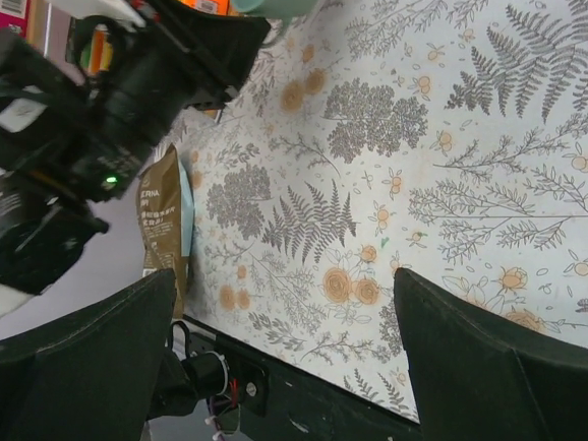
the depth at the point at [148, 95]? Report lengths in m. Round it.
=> 0.28
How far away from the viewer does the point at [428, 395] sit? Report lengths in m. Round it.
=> 0.11
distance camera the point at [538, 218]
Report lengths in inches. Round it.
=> 12
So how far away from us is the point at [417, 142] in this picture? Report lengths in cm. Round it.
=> 38
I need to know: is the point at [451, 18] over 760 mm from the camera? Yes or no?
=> no
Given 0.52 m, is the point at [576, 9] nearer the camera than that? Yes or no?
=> yes
